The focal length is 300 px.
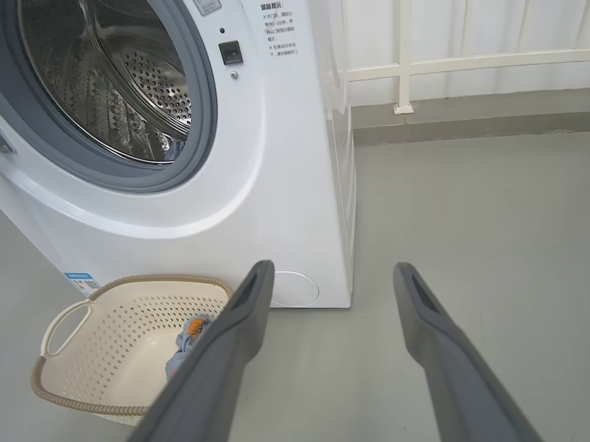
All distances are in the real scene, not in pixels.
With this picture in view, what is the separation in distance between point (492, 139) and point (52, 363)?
4.103 ft

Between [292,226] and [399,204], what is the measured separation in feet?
1.477

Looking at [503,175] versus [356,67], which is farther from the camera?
[356,67]

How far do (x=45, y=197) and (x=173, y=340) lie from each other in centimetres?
32.2

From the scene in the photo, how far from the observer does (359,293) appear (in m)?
0.598

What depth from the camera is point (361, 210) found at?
2.638 ft

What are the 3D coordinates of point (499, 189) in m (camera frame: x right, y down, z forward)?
(0.538, -0.084, 0.759)

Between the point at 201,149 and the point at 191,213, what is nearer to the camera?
the point at 201,149

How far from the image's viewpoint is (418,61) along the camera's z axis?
1011 millimetres

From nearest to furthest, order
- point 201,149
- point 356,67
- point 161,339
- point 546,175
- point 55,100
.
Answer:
1. point 201,149
2. point 55,100
3. point 161,339
4. point 546,175
5. point 356,67

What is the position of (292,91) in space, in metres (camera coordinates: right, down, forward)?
(-0.003, -0.136, 0.322)

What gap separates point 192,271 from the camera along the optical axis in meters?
0.555

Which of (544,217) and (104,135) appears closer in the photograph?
(104,135)

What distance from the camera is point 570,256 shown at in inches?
21.67

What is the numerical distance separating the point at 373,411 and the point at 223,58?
494mm

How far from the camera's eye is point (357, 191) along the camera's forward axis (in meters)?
0.876

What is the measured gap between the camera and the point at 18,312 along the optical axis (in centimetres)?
76.5

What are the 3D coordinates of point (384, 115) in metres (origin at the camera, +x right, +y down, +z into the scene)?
(0.329, -0.390, 1.102)

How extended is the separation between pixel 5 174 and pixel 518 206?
3.278 feet

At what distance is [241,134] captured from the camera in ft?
1.252

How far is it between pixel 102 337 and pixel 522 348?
69.7cm

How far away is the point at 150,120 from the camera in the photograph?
60.2cm

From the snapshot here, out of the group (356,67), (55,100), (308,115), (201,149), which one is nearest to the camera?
(308,115)
